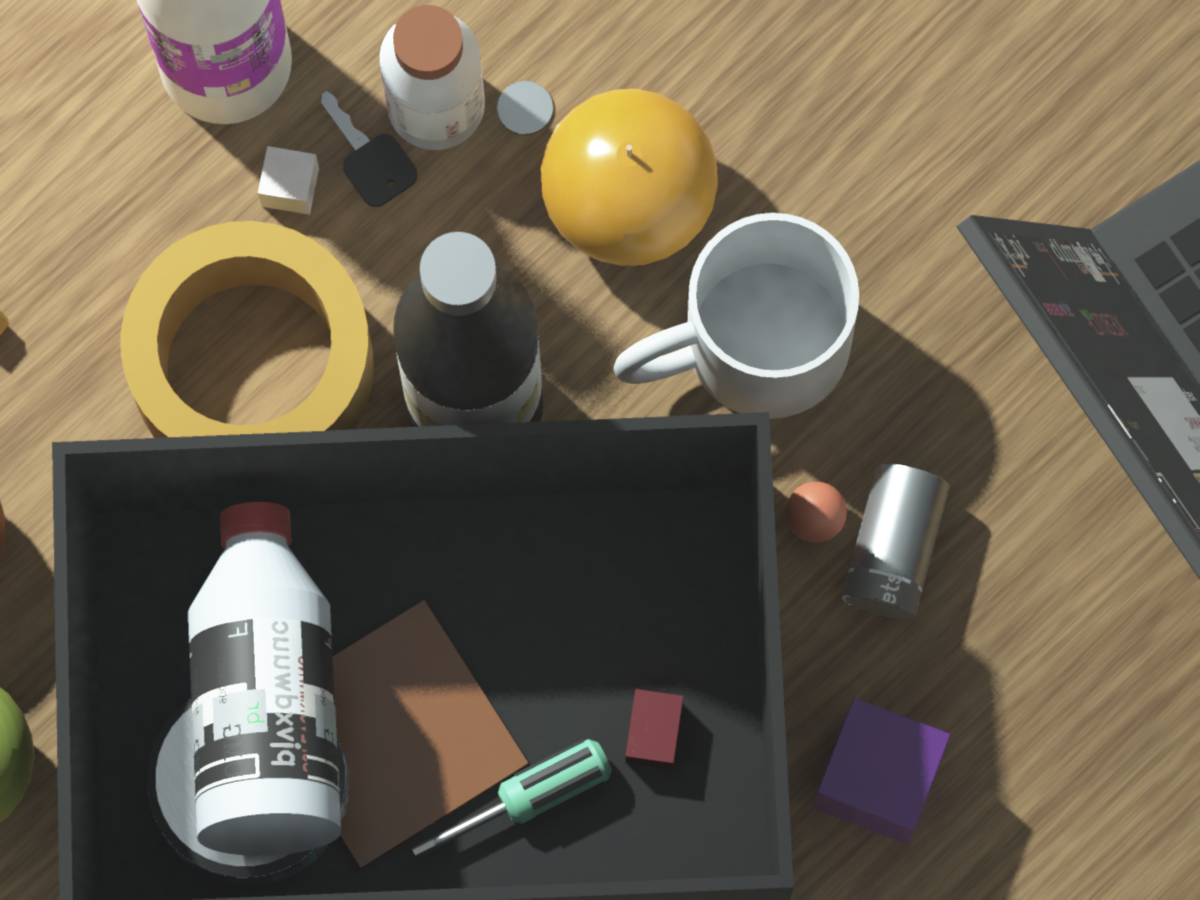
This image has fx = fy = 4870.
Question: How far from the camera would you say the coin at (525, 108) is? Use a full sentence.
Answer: Along the camera's viewing axis, the coin at (525, 108) is 2.19 m out.

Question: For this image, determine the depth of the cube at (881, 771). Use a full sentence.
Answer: The cube at (881, 771) sits 2.08 m from the camera.

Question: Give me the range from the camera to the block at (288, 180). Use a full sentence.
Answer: The camera is separated from the block at (288, 180) by 2.16 m.

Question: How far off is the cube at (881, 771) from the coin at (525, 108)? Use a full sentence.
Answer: As the crow flies, the coin at (525, 108) to the cube at (881, 771) is 0.35 m.

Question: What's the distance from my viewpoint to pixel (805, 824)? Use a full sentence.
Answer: The depth at pixel (805, 824) is 2.12 m.

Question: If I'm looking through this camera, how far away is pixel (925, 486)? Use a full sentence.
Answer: From where the picture was taken, pixel (925, 486) is about 2.12 m away.

